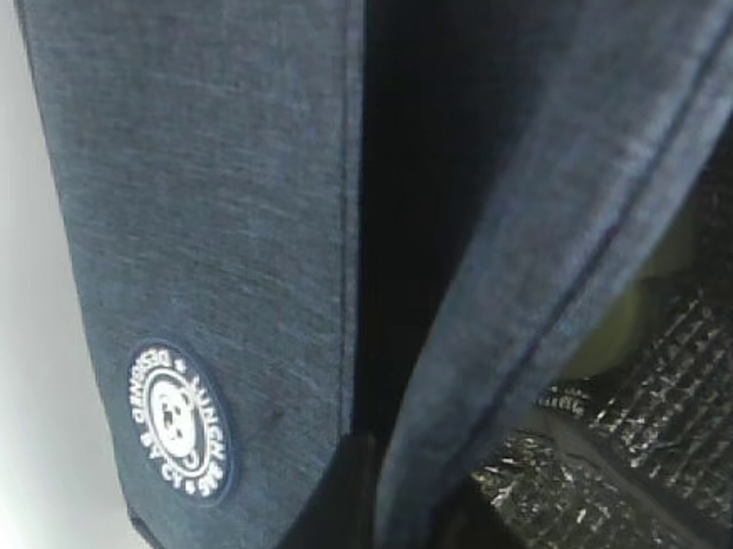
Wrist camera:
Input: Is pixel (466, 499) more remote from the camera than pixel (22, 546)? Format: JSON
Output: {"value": false}
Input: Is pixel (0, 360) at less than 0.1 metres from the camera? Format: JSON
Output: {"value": false}
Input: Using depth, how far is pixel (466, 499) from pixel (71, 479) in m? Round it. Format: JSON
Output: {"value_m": 0.20}
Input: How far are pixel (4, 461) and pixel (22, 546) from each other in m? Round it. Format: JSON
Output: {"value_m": 0.03}
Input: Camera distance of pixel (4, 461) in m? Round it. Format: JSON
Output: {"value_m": 0.25}
